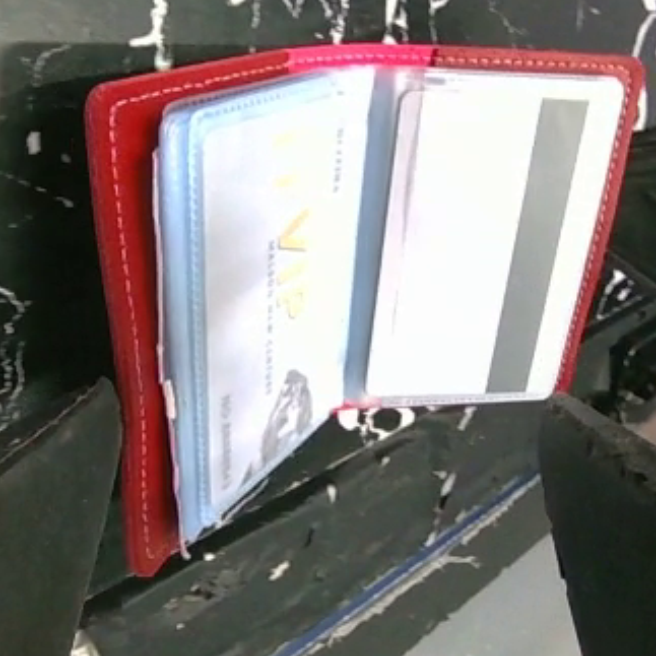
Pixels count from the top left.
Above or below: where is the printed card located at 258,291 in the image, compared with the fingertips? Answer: above
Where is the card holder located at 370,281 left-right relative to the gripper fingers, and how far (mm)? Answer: 11 to the right
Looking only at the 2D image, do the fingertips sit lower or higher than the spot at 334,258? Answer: lower
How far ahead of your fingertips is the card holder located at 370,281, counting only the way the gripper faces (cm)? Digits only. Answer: 5.6
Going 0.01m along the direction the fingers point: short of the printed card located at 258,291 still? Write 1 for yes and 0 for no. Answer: 1
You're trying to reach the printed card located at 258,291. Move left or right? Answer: left
